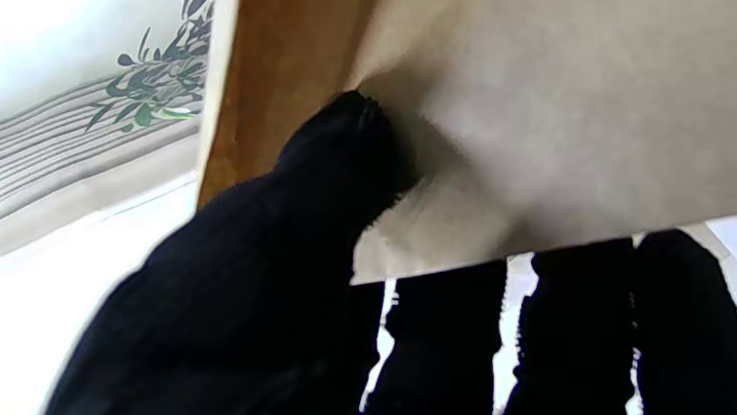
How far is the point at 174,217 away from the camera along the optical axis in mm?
601

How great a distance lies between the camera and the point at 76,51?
0.866 meters

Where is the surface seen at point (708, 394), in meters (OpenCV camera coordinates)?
(0.066, 0.036, 0.099)

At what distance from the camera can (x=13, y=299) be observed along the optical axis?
616mm

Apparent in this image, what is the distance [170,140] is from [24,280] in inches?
8.38

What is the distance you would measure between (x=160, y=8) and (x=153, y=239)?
0.450m

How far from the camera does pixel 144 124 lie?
0.705m

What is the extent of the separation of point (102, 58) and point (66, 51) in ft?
0.238

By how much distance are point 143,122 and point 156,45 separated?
188 mm

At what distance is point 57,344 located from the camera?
579 millimetres

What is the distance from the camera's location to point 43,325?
592 millimetres

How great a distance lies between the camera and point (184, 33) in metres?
0.828

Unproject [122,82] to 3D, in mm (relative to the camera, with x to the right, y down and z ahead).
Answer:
(-348, -180, 787)

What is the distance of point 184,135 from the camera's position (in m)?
0.673

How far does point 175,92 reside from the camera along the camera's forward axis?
734 millimetres

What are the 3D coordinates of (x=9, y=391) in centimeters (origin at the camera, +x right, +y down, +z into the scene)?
(-34.9, 17.8, 57.3)

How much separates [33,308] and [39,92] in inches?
14.90
